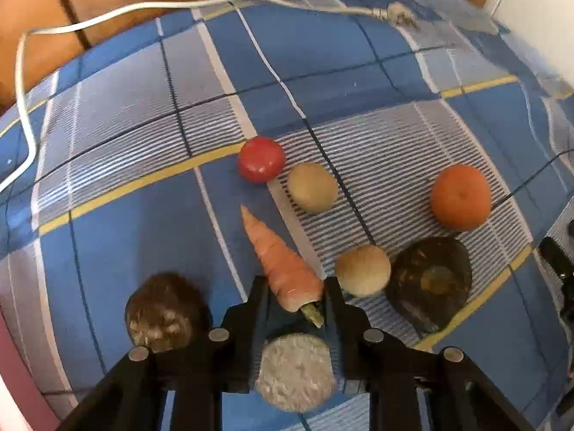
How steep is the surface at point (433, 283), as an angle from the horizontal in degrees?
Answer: 21
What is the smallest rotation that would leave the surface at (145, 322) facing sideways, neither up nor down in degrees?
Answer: 82
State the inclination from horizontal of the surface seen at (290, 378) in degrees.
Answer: 4
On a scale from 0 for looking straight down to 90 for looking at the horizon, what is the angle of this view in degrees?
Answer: 20
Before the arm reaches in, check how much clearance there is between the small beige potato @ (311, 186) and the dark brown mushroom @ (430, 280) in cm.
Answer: 4
